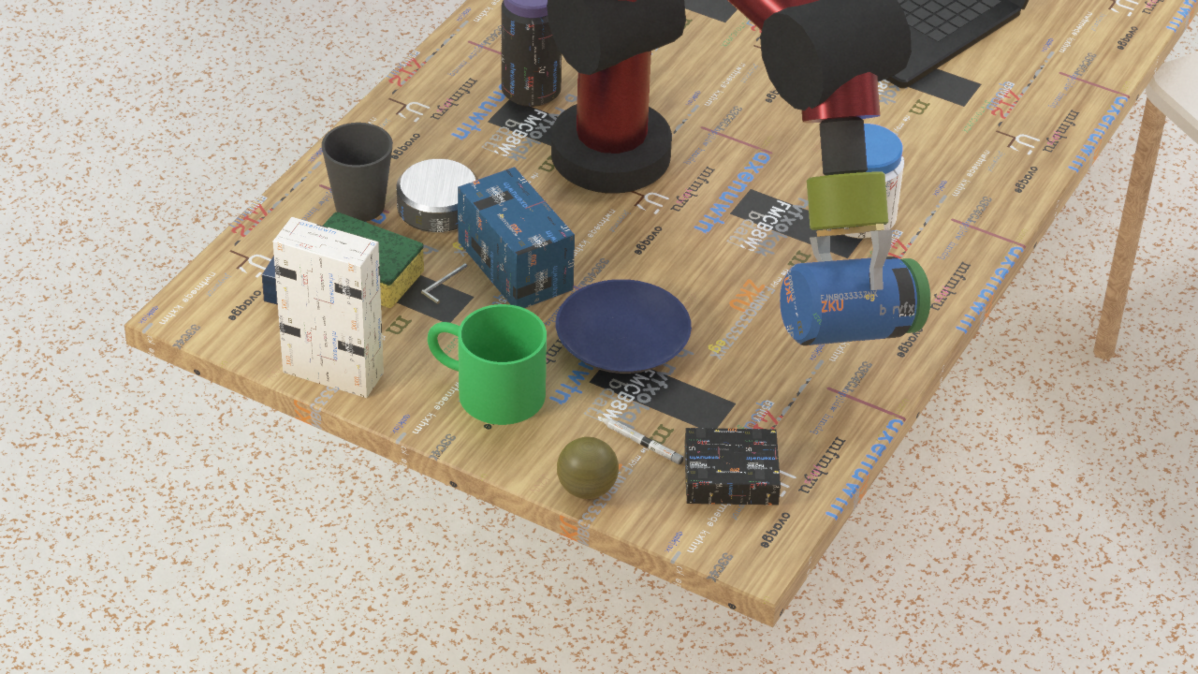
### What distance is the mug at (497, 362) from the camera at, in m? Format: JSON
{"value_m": 2.43}

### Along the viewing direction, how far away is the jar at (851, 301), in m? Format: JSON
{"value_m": 2.42}

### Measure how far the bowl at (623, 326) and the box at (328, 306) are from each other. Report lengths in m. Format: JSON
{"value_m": 0.31}

